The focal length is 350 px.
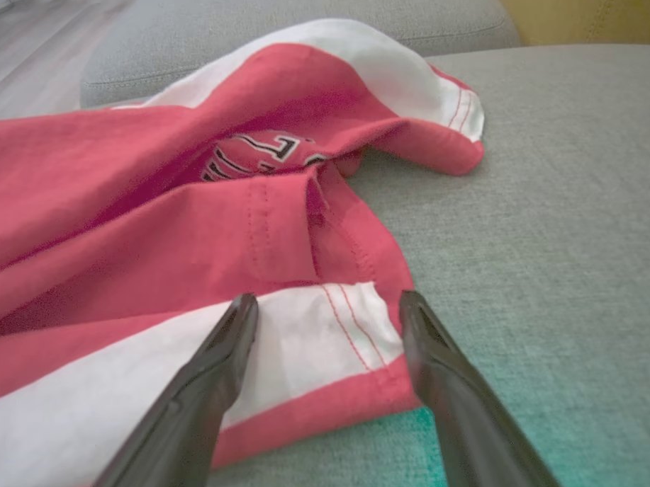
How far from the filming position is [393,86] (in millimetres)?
161

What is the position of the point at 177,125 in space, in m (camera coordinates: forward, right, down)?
(0.123, -0.051, -0.040)

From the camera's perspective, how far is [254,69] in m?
0.13

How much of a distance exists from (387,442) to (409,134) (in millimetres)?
117

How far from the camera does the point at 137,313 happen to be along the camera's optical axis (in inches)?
4.43

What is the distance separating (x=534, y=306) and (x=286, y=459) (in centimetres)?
9.2

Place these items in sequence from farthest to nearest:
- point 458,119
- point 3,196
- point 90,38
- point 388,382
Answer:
point 90,38 > point 458,119 > point 3,196 > point 388,382

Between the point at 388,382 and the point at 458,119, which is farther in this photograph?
the point at 458,119

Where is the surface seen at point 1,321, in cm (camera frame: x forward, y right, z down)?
(10.7, -10.4, 2.5)

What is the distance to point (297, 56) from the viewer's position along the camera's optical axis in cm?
13.7

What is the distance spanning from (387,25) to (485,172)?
320 millimetres

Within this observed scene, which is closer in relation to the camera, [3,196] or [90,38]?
[3,196]

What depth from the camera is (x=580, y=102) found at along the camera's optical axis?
203mm

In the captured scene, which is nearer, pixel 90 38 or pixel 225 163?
pixel 225 163

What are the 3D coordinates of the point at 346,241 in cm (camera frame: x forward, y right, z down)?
(12.4, 0.8, -0.1)

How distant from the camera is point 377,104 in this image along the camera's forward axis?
156mm

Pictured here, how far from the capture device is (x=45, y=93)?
4.210 feet

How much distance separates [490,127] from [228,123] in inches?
5.36

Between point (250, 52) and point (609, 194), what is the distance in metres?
0.16

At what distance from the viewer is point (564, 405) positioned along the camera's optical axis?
94 millimetres

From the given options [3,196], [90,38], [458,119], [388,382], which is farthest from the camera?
[90,38]

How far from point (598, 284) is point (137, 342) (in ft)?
0.50

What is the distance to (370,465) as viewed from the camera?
0.286 feet
